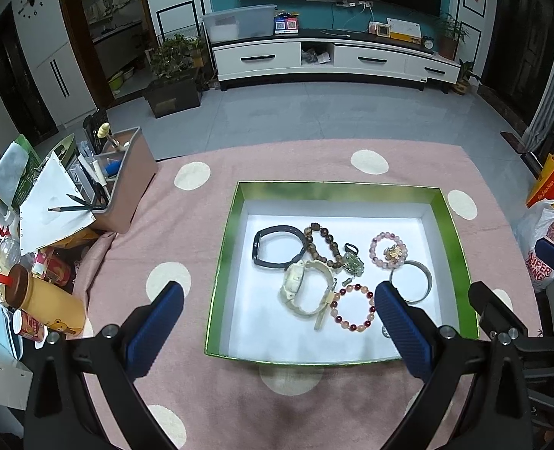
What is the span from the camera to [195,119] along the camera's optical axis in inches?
52.89

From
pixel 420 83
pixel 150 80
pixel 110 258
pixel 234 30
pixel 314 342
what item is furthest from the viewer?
pixel 150 80

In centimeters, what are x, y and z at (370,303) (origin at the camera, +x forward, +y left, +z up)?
(26.0, -11.4, -9.6)

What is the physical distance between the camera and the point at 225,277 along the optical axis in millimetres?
241

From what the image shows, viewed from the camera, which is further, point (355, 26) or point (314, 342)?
point (355, 26)

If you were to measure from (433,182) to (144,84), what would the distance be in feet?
9.200

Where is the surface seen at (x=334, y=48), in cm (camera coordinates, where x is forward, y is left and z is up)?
(125.2, -40.2, 121.5)

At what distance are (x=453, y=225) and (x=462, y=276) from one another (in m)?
0.064

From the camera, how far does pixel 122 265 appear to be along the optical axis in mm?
311

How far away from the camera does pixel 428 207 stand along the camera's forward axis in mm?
293

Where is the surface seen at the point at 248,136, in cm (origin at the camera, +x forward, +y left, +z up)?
(119.5, 15.2, 47.5)

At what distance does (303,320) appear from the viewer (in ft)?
0.847

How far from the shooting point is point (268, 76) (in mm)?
1484

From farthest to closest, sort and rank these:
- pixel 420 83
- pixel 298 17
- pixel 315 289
pixel 420 83 → pixel 298 17 → pixel 315 289

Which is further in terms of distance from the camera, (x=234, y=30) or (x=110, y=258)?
(x=234, y=30)

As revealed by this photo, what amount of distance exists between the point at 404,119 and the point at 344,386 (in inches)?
60.51

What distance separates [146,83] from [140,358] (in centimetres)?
286.2

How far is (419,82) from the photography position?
1433 millimetres

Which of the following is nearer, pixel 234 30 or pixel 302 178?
pixel 302 178

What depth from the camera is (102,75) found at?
1592mm

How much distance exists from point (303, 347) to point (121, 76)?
338.6cm

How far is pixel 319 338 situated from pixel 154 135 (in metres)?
1.536

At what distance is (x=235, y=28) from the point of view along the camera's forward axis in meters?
1.127
